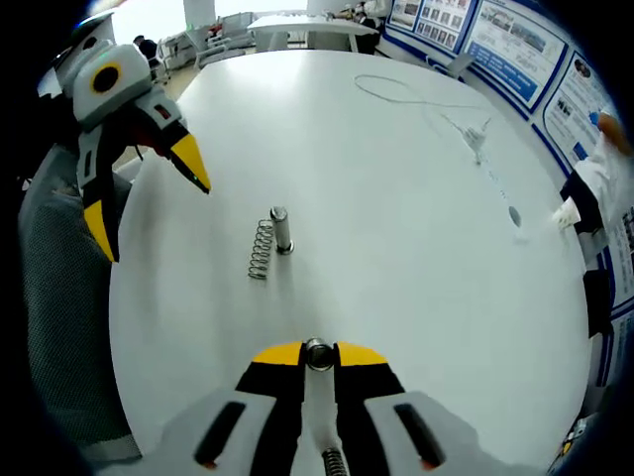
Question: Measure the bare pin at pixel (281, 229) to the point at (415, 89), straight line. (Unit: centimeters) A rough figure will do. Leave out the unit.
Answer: 52

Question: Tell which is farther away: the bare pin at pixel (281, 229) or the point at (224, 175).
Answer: point at (224, 175)

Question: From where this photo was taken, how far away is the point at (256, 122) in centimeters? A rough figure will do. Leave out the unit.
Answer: 26

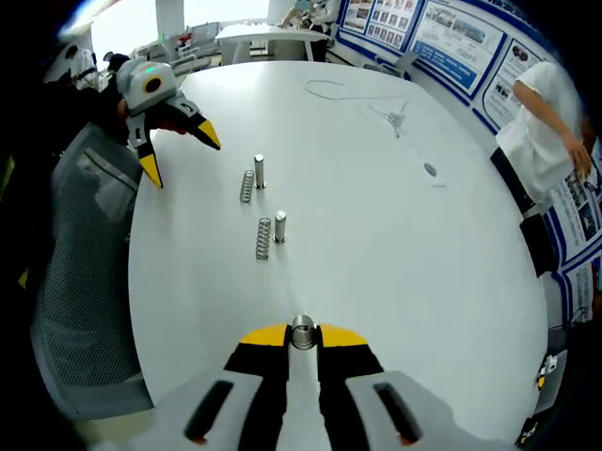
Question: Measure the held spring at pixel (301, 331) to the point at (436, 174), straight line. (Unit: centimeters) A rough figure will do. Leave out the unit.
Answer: 45

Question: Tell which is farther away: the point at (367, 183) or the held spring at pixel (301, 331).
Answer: point at (367, 183)

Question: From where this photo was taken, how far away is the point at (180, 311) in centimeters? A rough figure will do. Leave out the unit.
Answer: 19

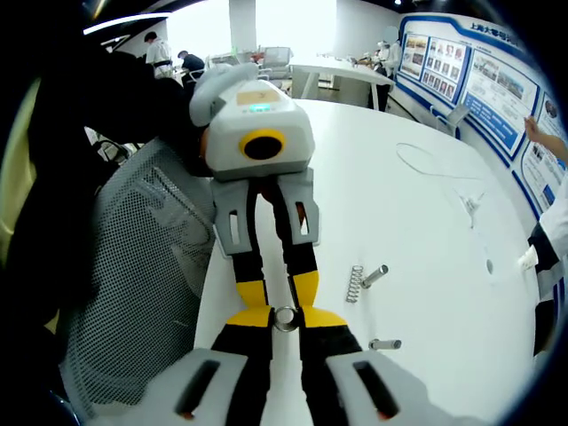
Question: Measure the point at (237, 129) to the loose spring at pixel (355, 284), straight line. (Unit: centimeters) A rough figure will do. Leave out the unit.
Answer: 24

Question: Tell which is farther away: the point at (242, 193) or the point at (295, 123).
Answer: point at (242, 193)

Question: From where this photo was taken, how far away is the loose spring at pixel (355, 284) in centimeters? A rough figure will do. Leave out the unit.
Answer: 24

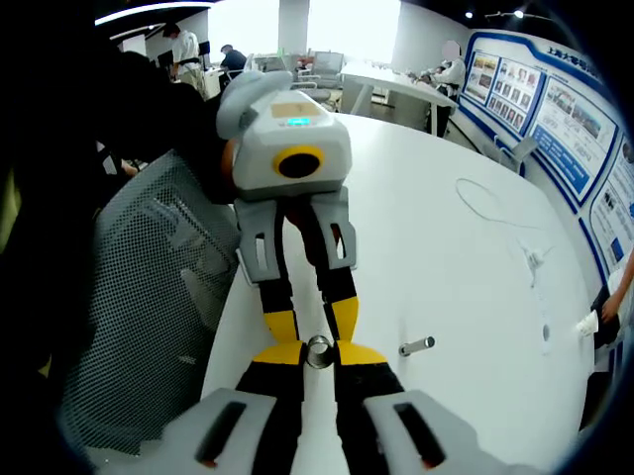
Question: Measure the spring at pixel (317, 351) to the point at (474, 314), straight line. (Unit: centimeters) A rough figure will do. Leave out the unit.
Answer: 27

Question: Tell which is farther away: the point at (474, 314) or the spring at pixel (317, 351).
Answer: point at (474, 314)

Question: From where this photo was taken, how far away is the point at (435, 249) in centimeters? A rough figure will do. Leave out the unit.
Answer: 30

